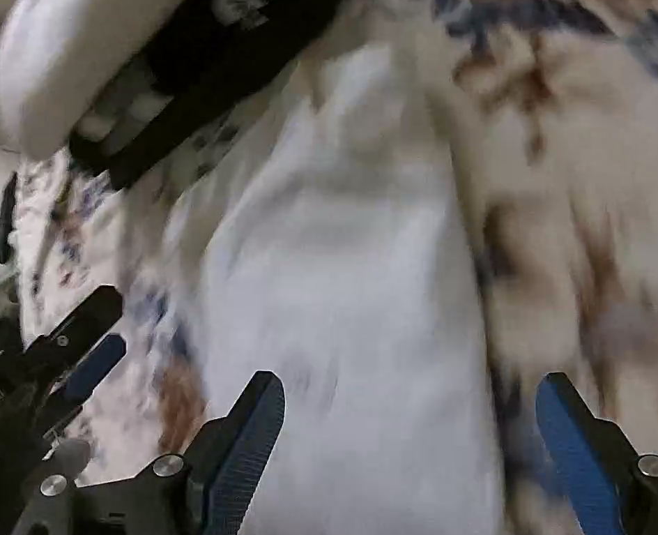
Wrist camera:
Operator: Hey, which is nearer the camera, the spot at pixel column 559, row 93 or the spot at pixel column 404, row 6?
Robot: Comparing the spot at pixel column 559, row 93 and the spot at pixel column 404, row 6, the smaller distance from the camera belongs to the spot at pixel column 559, row 93.
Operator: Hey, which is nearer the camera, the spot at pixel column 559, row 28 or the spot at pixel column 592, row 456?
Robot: Comparing the spot at pixel column 559, row 28 and the spot at pixel column 592, row 456, the smaller distance from the camera belongs to the spot at pixel column 592, row 456.
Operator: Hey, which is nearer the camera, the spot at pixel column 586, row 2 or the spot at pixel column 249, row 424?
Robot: Comparing the spot at pixel column 586, row 2 and the spot at pixel column 249, row 424, the smaller distance from the camera belongs to the spot at pixel column 249, row 424.
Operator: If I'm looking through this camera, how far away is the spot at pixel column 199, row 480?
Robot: The spot at pixel column 199, row 480 sits 73mm from the camera.
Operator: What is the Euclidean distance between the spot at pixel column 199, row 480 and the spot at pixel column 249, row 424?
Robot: As the crow flies, the spot at pixel column 199, row 480 to the spot at pixel column 249, row 424 is 24mm.
